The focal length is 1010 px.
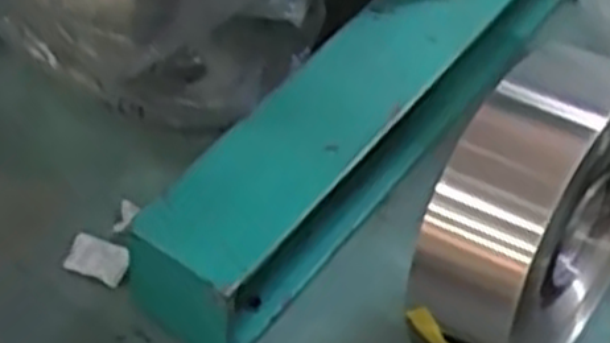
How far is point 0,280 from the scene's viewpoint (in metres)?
0.827

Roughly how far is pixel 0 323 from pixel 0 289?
32 millimetres

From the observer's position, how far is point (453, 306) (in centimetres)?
68.3

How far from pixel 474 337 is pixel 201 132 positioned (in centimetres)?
34.9

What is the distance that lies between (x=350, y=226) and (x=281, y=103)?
125 millimetres

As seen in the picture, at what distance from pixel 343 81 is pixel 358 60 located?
3.0cm

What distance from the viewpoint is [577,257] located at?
0.791 meters

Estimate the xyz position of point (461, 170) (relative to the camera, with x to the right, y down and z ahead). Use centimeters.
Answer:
(10.0, -0.1, 66.8)

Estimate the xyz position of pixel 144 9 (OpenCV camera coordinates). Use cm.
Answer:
(-13.7, -13.8, 85.3)

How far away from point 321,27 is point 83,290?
327 mm

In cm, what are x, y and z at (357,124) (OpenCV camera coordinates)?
(4.2, -3.8, 82.9)

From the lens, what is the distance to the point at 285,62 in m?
0.932

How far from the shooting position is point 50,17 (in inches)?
33.55

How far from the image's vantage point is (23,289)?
2.702 ft

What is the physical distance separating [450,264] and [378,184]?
23.5cm

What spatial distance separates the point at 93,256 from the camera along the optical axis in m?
0.841

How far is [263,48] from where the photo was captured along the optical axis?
0.915m

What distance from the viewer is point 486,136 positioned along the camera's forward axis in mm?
670
